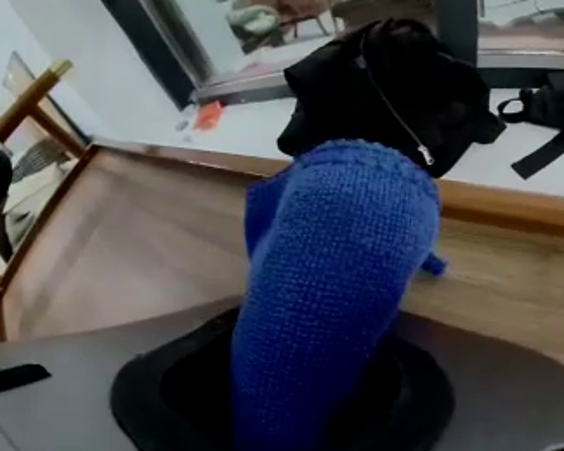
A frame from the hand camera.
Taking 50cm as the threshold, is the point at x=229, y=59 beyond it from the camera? Yes
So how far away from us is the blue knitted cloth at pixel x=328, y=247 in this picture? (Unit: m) 0.060
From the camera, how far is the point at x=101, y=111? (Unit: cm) 67.0
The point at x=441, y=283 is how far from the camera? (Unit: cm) 9.5
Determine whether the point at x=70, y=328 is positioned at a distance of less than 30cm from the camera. Yes
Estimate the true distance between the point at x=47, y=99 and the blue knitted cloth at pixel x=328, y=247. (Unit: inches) 49.2
